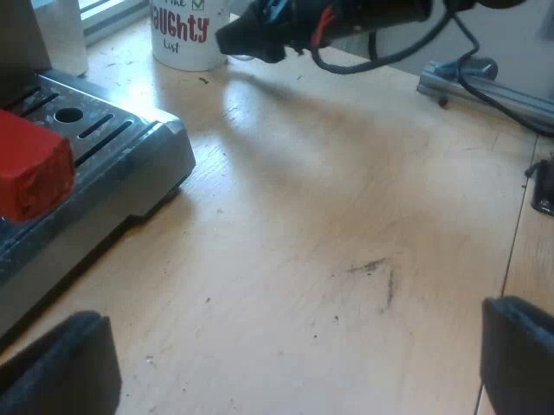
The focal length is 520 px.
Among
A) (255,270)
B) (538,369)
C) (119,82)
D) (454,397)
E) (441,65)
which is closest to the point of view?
(538,369)

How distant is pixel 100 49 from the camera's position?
1.805ft

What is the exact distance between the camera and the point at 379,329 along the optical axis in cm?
33.8

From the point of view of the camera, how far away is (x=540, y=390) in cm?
9.5

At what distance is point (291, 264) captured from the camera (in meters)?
0.368

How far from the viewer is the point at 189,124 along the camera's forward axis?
1.568 feet

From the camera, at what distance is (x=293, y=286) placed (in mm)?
354

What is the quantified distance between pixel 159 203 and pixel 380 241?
0.169 meters

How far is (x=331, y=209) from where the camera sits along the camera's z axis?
0.417 meters

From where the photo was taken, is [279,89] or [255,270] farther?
[279,89]

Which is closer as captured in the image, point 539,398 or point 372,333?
point 539,398

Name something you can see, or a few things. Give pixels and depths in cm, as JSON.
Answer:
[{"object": "machine", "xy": [130, 169], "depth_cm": 34.2}]

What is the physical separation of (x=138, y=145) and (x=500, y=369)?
0.956ft

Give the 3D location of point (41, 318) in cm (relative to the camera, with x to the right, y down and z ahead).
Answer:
(-14.3, 5.8, 31.2)

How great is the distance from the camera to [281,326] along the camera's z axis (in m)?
0.330

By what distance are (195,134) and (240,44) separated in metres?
0.105

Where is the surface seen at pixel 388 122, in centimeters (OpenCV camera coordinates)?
(10.4, -9.8, 52.5)

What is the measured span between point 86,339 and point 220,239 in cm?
27.2
